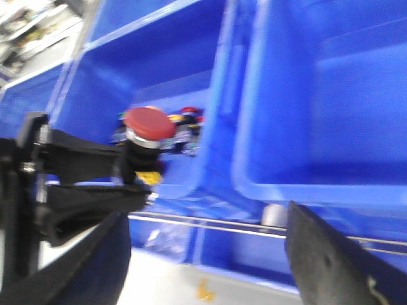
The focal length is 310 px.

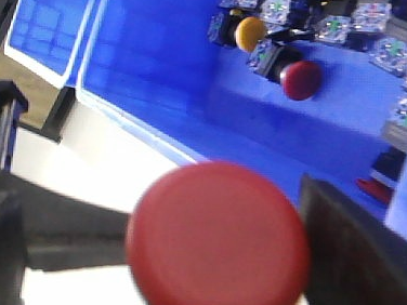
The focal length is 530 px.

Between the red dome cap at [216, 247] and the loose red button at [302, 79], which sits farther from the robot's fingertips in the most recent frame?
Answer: loose red button
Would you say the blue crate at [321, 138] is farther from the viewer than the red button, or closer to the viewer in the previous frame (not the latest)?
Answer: farther
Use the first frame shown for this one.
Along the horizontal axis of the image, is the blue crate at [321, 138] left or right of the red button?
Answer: right
